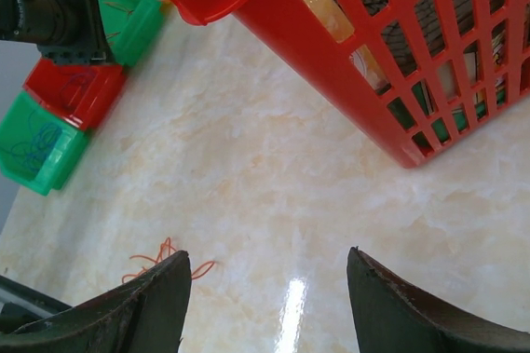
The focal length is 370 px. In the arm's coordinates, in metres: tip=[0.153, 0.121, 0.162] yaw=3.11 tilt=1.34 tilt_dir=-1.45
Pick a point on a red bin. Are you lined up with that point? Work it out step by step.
Red bin: at (420, 61)
Where the gripper would land if lowered vertically: (386, 308)
Gap right in the picture ≈ 0.069 m
Gap up in the picture ≈ 0.093 m
Picture right, in the arm's axes = (cos(yaw), sin(yaw)) = (cos(3.11), sin(3.11)) = (-1.000, 0.032)
Picture up, in the arm's axes = (-sin(yaw), cos(yaw)) = (-0.032, -1.000)
Move = gap right * picture right + gap up * picture up = 0.069 * (-1.000, 0.032) + 0.093 * (-0.032, -1.000) = (-0.072, -0.091) m
New position = tip + move = (0.153, 0.121) + (-0.072, -0.091) = (0.081, 0.030) m
Length of the move = sqrt((-0.072)^2 + (-0.091)^2) = 0.116 m
Lined up (within 0.02 m)? 0.116 >= 0.02, so no
